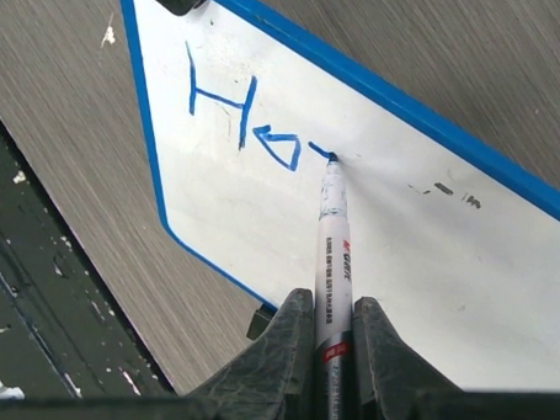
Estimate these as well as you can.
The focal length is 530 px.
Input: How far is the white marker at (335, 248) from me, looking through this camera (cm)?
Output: Approx. 15.0 centimeters.
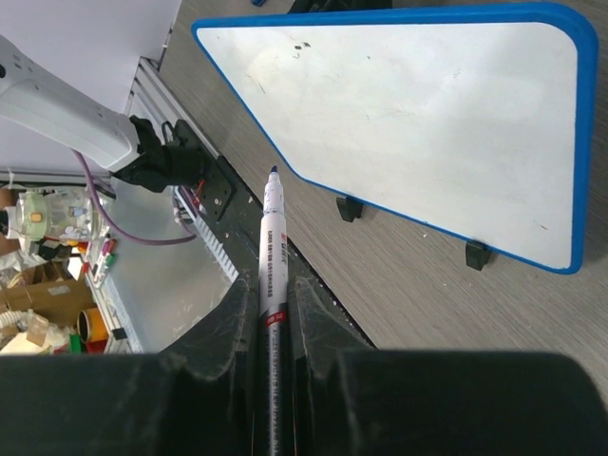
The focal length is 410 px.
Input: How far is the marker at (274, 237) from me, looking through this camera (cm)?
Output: Approx. 15.1 centimeters.
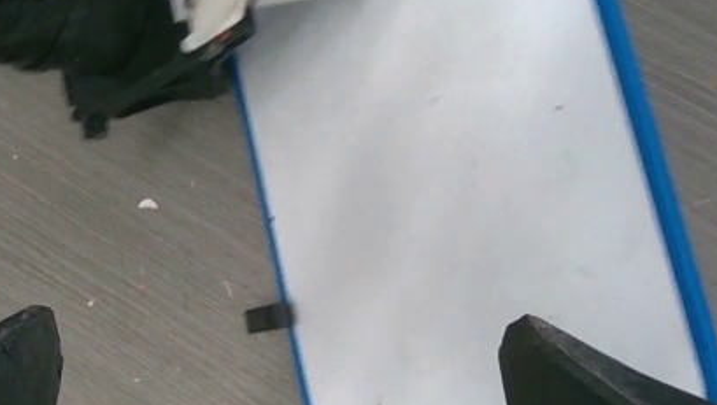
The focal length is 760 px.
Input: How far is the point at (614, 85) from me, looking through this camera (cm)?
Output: Approx. 23.6 centimeters.
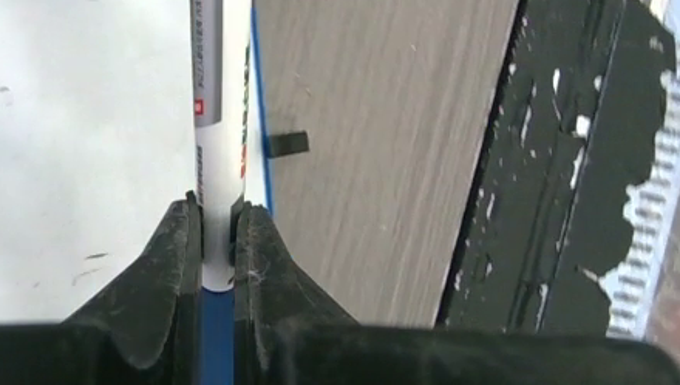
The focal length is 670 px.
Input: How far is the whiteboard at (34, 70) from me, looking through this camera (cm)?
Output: Approx. 24.4 centimeters.
